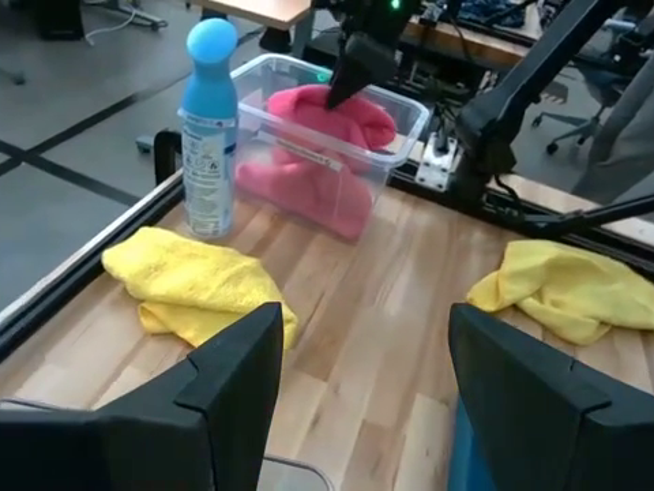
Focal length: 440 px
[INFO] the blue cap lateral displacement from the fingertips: 12.4 centimeters to the left
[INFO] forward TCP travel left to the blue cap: 35.6 centimeters
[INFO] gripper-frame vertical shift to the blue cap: 9.8 centimeters up
